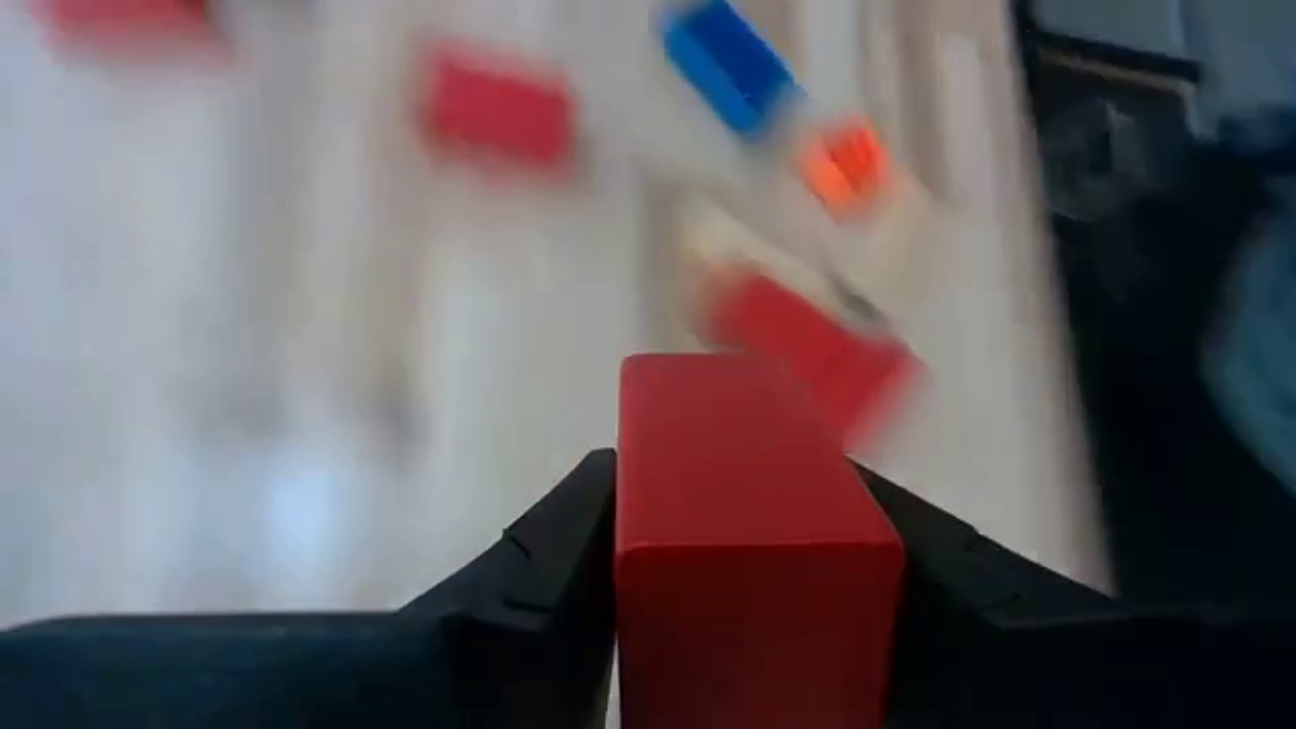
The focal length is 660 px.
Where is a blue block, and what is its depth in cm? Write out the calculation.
Pixel: (721, 57)
Edge pixels: (699, 89), (759, 38)
Apparent size = sqrt((759 - 699)^2 + (89 - 38)^2) = 79 px
Real size ≈ 3.6 cm
Distance = focal length * real size / apparent size = 660 * 3.6 / 79 = 30.1 cm
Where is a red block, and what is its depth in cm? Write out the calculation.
Pixel: (497, 102)
Edge pixels: (426, 90), (573, 120)
Apparent size = sqrt((573 - 426)^2 + (120 - 90)^2) = 150 px
Real size ≈ 5.7 cm
Distance = focal length * real size / apparent size = 660 * 5.7 / 150 = 25.1 cm
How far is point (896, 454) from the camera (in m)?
0.31
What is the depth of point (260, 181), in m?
0.26
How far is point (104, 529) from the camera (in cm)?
21.8
